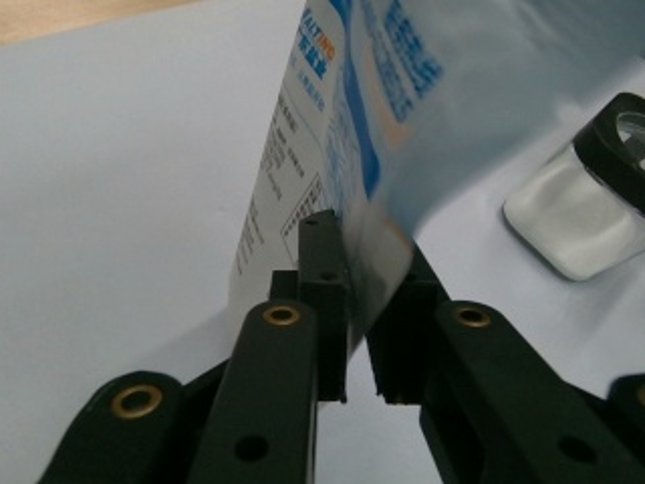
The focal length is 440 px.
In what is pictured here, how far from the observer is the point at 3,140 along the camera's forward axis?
0.216 m

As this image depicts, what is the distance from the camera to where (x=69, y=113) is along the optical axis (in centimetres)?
23.6

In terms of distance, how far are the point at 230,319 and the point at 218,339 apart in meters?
0.011

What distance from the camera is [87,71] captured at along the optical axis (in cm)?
25.6

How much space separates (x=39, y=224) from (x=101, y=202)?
0.097 ft

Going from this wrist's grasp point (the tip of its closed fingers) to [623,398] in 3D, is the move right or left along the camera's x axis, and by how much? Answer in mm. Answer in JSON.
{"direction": "right", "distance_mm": 36}

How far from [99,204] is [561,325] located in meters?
0.266

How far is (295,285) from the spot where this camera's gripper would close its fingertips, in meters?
0.024

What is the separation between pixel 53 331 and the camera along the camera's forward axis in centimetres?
17.7

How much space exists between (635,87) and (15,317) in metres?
0.560

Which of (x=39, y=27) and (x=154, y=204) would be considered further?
(x=39, y=27)

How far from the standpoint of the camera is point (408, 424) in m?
0.203

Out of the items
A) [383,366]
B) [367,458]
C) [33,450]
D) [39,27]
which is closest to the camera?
[383,366]

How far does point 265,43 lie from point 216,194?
0.147 meters

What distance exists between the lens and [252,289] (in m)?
0.182

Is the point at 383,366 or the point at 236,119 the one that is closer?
the point at 383,366

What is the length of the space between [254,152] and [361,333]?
0.193 meters

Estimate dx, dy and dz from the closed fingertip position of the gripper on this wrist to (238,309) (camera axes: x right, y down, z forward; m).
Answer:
(-0.043, 0.028, 0.082)

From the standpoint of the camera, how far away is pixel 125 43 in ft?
0.912

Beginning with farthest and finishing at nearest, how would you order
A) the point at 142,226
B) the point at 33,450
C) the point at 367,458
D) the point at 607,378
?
the point at 607,378 → the point at 142,226 → the point at 367,458 → the point at 33,450

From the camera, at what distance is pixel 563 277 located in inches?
11.21

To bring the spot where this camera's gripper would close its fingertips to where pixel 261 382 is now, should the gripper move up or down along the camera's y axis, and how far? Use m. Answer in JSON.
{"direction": "down", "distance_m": 0.017}

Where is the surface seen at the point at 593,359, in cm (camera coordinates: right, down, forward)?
(15.6, 6.8, 25.6)

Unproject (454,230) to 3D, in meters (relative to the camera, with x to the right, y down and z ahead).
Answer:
(0.082, -0.007, 0.277)

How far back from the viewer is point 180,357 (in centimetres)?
18.7

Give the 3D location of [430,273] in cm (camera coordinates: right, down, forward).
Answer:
(2.1, 0.6, 8.5)

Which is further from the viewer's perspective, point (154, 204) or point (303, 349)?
point (154, 204)
